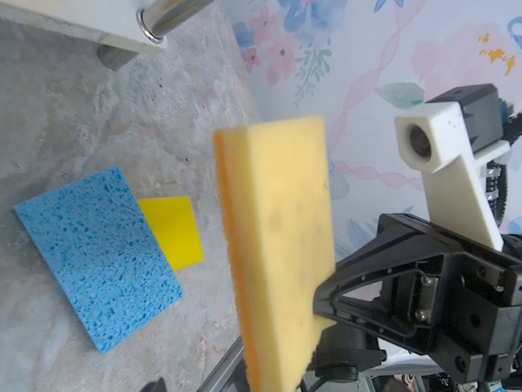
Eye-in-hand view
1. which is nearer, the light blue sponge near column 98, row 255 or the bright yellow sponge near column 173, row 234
The light blue sponge
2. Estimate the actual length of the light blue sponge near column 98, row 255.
Around 120 mm
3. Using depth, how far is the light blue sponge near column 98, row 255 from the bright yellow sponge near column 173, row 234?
Around 83 mm
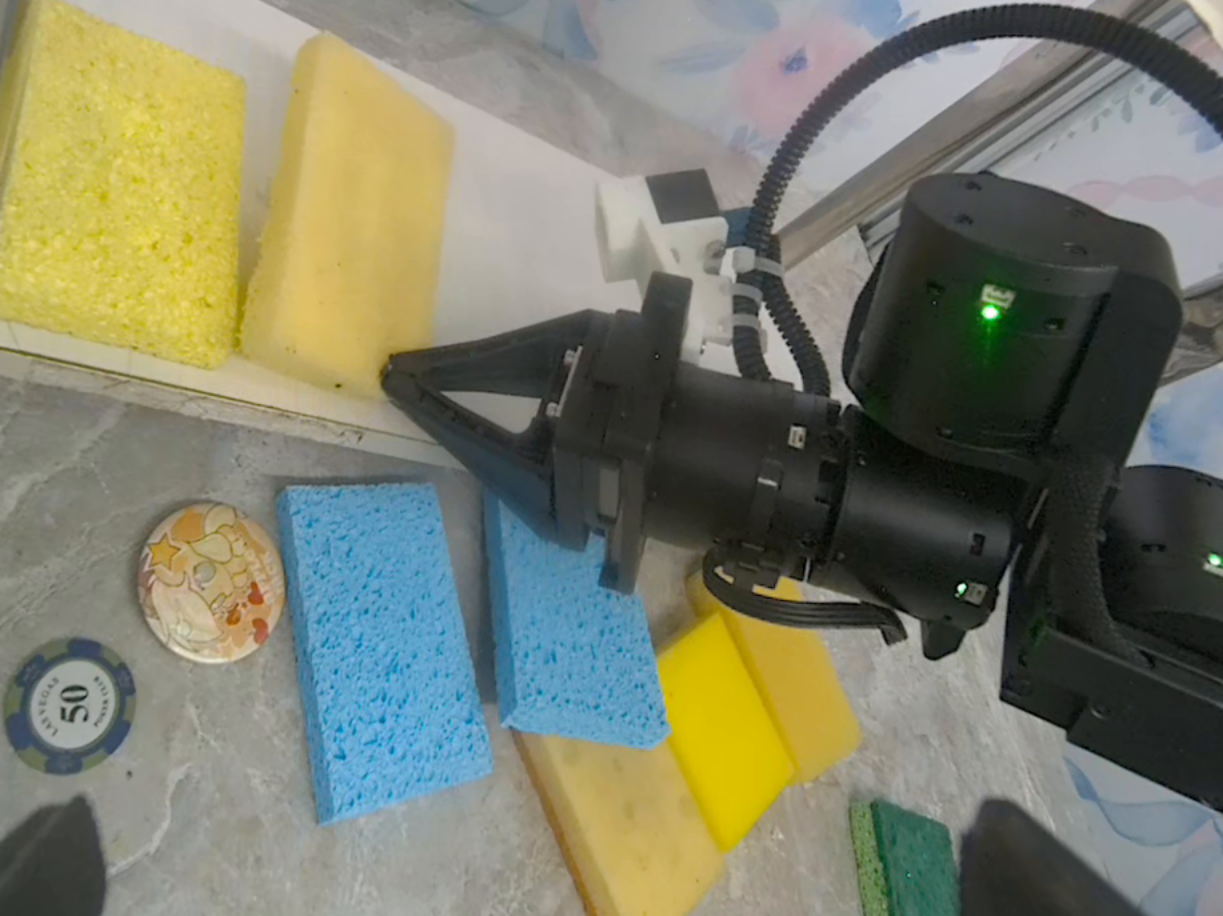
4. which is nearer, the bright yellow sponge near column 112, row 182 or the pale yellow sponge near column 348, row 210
The bright yellow sponge
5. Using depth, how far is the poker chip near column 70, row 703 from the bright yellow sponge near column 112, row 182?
Around 163 mm
